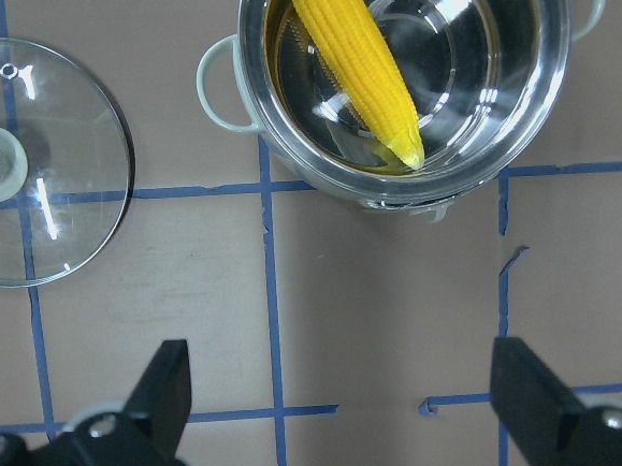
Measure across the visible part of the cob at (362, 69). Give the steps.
Physical size ≈ 4.8 cm
Edges: (338, 83), (391, 54)
Size in pixels = sqrt((391 - 338)^2 + (83 - 54)^2) = 60 px
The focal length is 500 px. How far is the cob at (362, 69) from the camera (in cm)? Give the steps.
Distance = focal length * physical size / size in pixels = 500 * 4.8 / 60 = 40.0 cm
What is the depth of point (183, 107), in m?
0.490
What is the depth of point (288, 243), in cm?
51.0
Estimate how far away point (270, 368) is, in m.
0.525
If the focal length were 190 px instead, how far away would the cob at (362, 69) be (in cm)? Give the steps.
Distance = focal length * physical size / size in pixels = 190 * 4.8 / 60 = 15.2 cm
